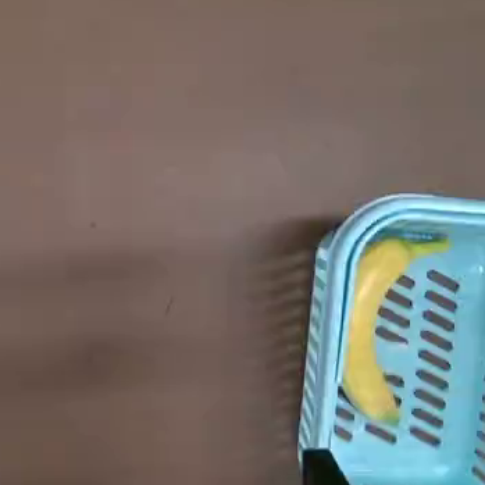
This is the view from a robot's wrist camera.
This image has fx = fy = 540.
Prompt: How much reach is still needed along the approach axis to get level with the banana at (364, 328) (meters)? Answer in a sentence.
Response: The banana at (364, 328) lies ahead of the gripper tips, along the gripper axis, by 0.303 m.

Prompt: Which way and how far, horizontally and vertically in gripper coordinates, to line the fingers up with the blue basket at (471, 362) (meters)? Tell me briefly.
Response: Move 0.274 m to the right and 0.070 m down.

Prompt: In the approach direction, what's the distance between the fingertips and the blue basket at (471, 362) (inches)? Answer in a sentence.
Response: The approach-axis offset between the TCP and the blue basket at (471, 362) is 12.8 in.

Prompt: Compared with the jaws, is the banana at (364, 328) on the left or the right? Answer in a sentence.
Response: Horizontally, the banana at (364, 328) is offset from the gripper to the right.

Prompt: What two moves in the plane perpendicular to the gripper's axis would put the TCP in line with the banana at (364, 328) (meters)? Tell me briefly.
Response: Go 0.167 m to the right and 0.034 m down.

